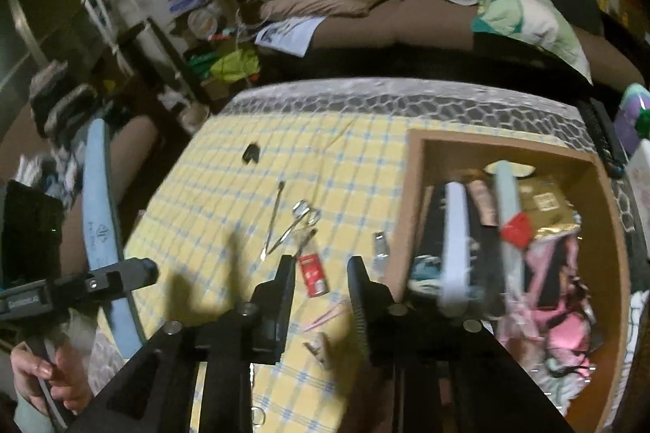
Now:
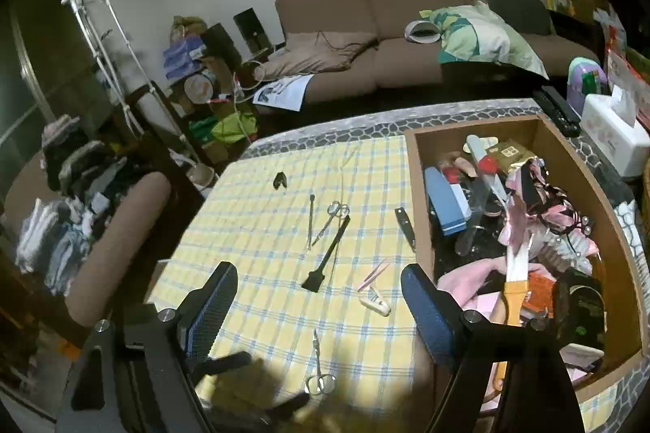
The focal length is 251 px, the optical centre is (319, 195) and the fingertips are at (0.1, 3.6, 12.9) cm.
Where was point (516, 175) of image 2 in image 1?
[545, 249]
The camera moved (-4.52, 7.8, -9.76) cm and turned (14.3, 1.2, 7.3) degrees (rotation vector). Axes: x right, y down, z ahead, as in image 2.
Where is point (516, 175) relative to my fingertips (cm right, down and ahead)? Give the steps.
Same point in image 1: (545, 249)
Lens distortion: too large to triangulate
Estimated depth ≈ 22.6 cm
Right of the camera ≈ 23.1 cm
Down from the camera ≈ -2.3 cm
From the fingertips = (right, down, depth) − fingertips = (23.1, -2.3, 22.6) − (0.1, 3.6, 12.9) = (23.0, -5.9, 9.7) cm
Between the fingers? no
